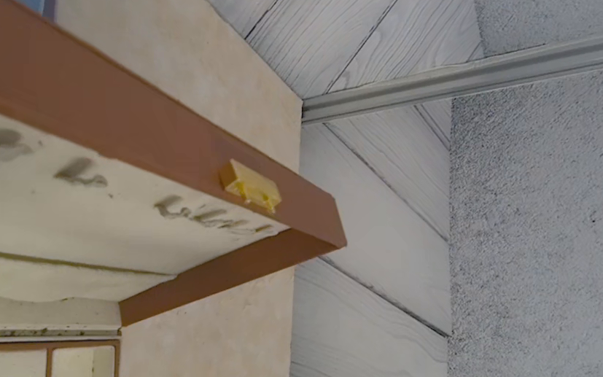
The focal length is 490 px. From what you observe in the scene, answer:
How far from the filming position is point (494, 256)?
752mm

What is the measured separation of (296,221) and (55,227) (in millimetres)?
103

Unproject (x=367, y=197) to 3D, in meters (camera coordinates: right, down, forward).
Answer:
(0.093, 0.020, 0.794)

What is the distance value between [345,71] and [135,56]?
371 millimetres

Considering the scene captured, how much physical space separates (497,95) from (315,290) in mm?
363

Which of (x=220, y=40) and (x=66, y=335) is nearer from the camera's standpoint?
(x=66, y=335)

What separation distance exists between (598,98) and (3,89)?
799 millimetres

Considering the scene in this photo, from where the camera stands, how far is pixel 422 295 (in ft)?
2.47

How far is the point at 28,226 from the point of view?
0.18 m

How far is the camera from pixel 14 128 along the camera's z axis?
11.7cm

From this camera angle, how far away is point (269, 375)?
68.2 cm

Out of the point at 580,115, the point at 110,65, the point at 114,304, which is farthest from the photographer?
the point at 580,115

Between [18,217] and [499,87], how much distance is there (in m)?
0.72

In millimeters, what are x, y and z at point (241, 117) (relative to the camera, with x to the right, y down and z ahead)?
(-80, -81, 645)

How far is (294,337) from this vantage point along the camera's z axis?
77.5 cm

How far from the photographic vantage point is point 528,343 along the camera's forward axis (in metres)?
0.71

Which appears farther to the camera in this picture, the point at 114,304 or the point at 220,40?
the point at 220,40

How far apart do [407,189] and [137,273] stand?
56.7cm

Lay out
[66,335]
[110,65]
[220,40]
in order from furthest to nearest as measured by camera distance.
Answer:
[220,40] > [66,335] > [110,65]

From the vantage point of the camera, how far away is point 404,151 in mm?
800

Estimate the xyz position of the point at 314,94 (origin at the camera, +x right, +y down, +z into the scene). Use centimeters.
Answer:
(1.2, -12.9, 80.5)

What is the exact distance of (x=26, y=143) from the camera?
0.409 feet

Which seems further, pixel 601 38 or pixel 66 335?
pixel 601 38
